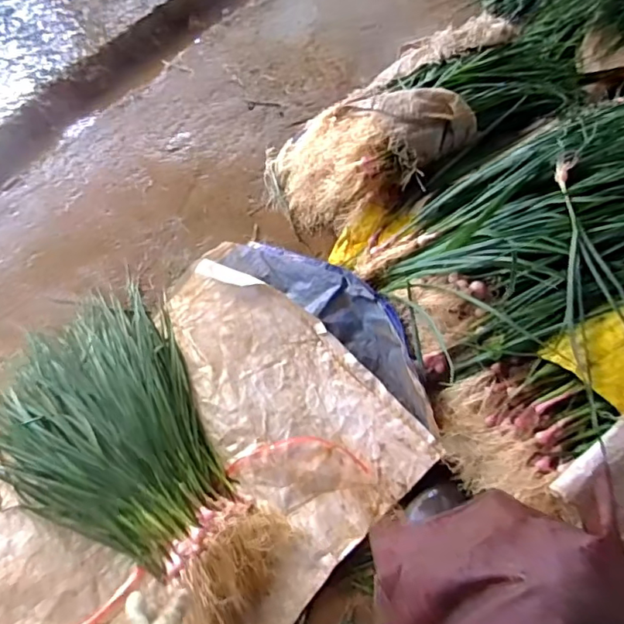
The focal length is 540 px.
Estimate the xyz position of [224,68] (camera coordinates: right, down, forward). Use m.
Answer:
(-0.235, -0.650, 1.439)

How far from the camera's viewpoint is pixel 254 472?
2.932ft

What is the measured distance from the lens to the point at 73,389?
87.7 centimetres

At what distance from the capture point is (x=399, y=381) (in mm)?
913

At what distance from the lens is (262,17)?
5.274 ft

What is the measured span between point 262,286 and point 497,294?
41.6 cm

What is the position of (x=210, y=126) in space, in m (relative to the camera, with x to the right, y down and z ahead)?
(-0.255, -0.464, 1.345)

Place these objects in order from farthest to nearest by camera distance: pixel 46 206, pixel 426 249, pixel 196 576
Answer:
pixel 46 206
pixel 426 249
pixel 196 576

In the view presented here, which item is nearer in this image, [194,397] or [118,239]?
[194,397]

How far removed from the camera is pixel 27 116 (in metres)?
1.410

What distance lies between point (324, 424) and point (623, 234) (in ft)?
1.738

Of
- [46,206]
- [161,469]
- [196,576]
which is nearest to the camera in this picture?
[196,576]

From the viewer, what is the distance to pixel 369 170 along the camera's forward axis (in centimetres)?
97.7

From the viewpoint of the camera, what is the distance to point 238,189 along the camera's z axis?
1.233 metres

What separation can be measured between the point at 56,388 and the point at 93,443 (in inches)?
5.33

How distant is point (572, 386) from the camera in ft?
2.326

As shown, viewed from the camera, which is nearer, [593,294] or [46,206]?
[593,294]

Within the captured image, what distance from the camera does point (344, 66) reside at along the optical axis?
1466 mm

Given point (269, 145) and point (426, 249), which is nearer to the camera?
point (426, 249)

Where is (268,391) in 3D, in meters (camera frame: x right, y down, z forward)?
(-0.079, 0.140, 0.952)

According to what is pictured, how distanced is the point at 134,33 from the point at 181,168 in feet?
1.979

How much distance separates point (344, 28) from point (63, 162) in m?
0.872

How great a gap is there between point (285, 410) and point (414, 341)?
10.09 inches
